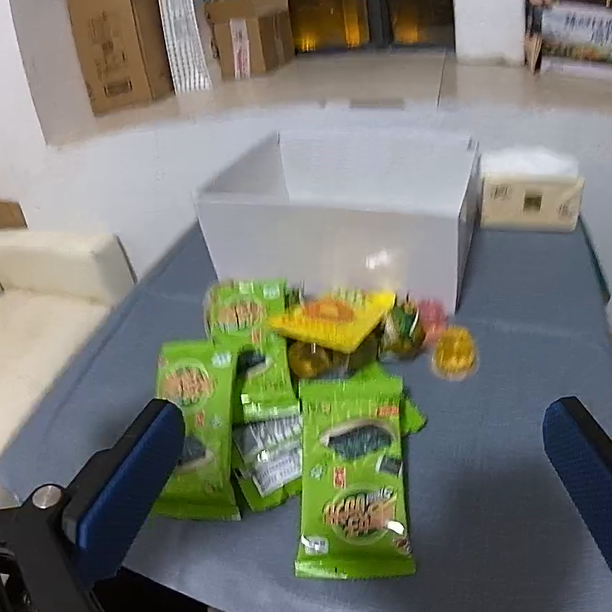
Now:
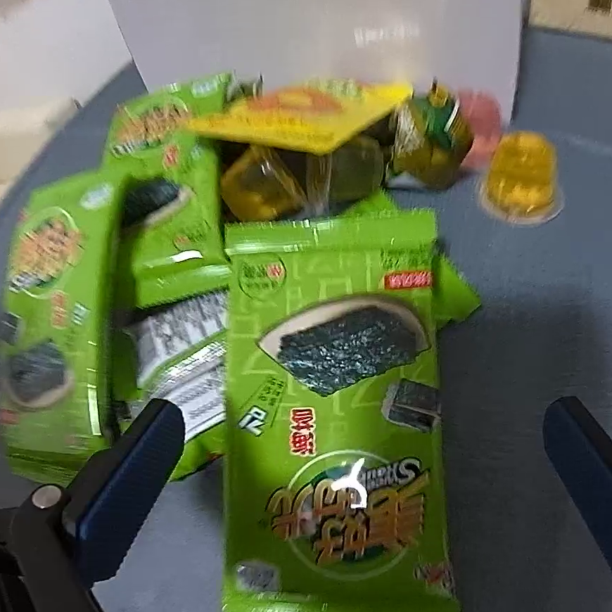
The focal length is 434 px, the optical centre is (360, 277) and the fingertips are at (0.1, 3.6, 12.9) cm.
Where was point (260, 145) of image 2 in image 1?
[313, 341]
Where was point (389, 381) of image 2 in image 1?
[379, 455]
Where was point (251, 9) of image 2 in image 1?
[296, 238]
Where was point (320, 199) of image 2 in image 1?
[341, 366]
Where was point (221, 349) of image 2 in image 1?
[296, 442]
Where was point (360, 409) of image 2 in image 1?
[365, 467]
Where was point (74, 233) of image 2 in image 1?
[208, 378]
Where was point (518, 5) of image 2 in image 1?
[457, 244]
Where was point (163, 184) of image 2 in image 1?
[254, 353]
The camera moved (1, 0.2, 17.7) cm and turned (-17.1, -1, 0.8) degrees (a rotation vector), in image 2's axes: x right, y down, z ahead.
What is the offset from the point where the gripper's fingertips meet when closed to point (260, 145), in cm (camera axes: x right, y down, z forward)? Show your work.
Match in image 1: (313, 341)
Lens distortion: too large to triangulate
Estimated depth ~ 18.4 cm
Right of the camera ~ -4.4 cm
Down from the camera ~ -5.9 cm
Offset = (right, down, depth) - fingertips = (-4.4, -5.9, 18.4) - (0.1, 3.6, 12.9) = (-4.5, -9.5, 5.5) cm
Would the fingertips close on that exact spot? no
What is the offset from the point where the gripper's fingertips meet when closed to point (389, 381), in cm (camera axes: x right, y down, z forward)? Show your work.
Match in image 1: (379, 455)
Lens distortion: too large to triangulate
Estimated depth ~ 13.5 cm
Right of the camera = (x - centre x) * depth / focal length = (389 - 360) * 13.5 / 434 = 0.9 cm
Down from the camera = (y - centre y) * depth / focal length = (381 - 277) * 13.5 / 434 = 3.2 cm
Offset = (right, down, depth) - fingertips = (0.9, 3.2, 13.5) - (0.1, 3.6, 12.9) = (0.8, -0.4, 0.6) cm
Would the fingertips close on that exact spot? maybe
